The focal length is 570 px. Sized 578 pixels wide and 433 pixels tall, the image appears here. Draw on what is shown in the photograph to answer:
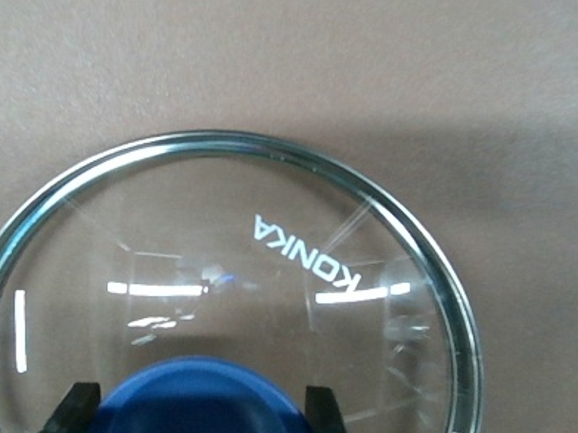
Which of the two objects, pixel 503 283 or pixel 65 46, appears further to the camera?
pixel 503 283

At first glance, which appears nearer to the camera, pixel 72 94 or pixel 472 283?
pixel 72 94

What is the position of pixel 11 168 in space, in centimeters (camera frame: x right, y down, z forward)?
(-9.5, -1.6, 18.6)

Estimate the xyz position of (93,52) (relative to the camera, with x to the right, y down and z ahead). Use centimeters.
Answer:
(-6.4, -5.4, 18.3)

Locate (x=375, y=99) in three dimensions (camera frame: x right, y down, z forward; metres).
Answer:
(0.028, -0.039, 0.193)

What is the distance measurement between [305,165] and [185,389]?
8.3 cm

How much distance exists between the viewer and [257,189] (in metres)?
0.19

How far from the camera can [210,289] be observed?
192 mm

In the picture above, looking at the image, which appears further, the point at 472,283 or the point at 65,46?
the point at 472,283

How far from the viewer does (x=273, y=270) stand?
192 mm

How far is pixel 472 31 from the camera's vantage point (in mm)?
192

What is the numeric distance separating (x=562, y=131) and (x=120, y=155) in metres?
0.15

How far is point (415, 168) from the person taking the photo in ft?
0.65

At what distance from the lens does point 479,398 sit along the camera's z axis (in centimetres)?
19.7

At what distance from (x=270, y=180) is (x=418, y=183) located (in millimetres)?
50

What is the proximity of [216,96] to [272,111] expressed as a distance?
0.02 meters

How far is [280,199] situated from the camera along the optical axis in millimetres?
190

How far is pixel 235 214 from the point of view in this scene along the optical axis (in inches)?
7.43

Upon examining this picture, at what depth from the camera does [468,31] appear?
0.628 feet

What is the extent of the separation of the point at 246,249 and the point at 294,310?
0.03 metres

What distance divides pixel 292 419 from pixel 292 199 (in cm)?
7.4
